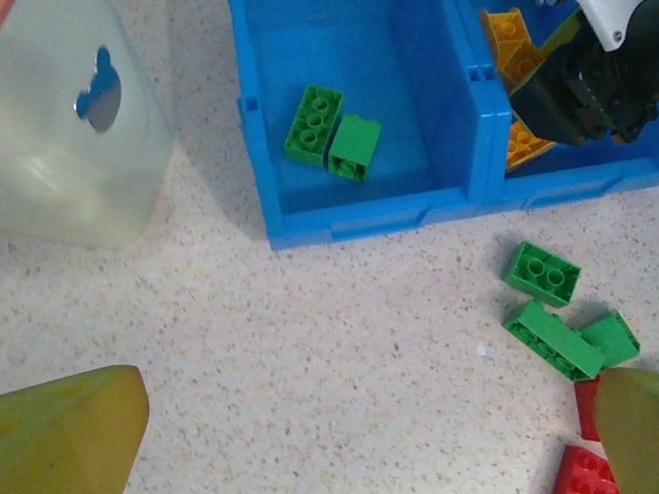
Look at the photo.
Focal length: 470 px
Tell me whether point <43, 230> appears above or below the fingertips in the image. Above
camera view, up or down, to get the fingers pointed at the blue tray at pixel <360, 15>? Up
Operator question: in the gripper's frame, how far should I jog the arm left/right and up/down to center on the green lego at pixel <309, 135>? Left 5 centimetres and down 4 centimetres
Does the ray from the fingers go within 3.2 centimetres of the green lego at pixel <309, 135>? No
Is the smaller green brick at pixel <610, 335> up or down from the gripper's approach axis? Down
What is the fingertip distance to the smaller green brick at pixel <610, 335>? ~30 centimetres
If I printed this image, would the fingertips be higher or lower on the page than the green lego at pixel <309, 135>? Lower
